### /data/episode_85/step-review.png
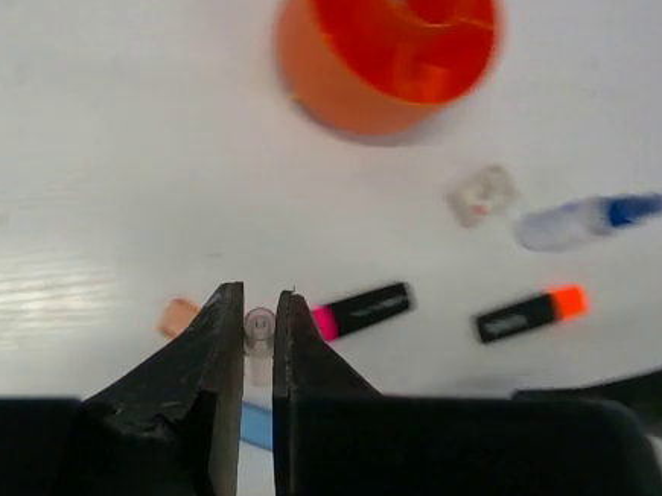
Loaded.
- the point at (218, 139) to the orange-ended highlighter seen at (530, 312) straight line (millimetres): 287
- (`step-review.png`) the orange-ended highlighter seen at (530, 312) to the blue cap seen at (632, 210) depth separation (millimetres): 76
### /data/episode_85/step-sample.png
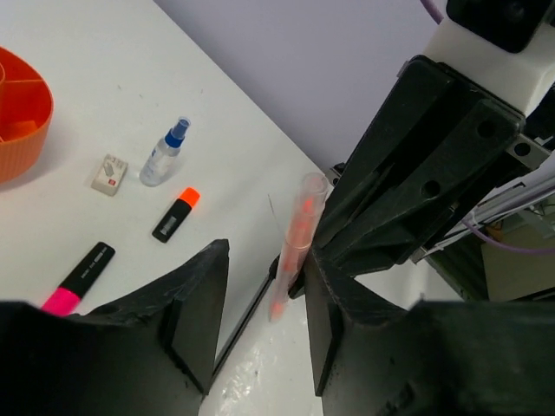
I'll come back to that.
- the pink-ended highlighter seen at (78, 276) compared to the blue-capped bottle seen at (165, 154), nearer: pink-ended highlighter
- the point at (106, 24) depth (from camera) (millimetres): 632
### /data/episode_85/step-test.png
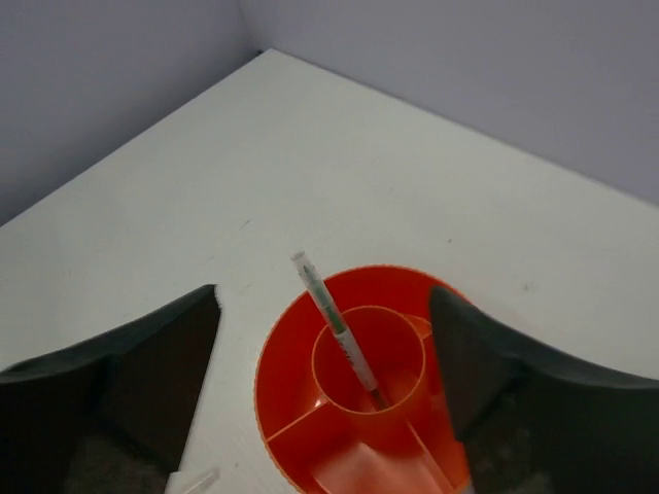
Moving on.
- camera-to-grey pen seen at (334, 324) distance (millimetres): 225
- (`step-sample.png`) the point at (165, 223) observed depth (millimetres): 480
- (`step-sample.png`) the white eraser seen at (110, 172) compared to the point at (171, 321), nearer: point at (171, 321)
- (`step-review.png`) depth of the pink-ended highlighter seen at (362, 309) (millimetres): 445
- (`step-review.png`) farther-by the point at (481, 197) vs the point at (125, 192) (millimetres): 92
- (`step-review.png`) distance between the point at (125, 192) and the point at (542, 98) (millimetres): 381
